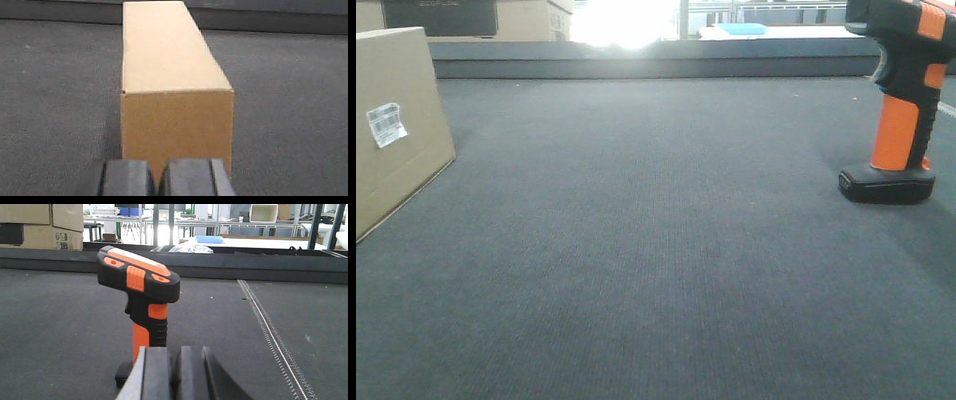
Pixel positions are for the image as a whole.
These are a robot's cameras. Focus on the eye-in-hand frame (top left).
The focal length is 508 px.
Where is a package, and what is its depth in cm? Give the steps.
Pixel: (175, 86)
Opposite edges: (122, 91), (233, 91)
Apparent size = 233 - 122 = 111 px
Actual size: about 6.5 cm
Depth = focal length * actual size / apparent size = 508 * 6.5 / 111 = 29.7 cm
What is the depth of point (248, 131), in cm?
55.1
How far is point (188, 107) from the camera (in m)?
0.300
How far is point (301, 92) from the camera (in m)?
0.675
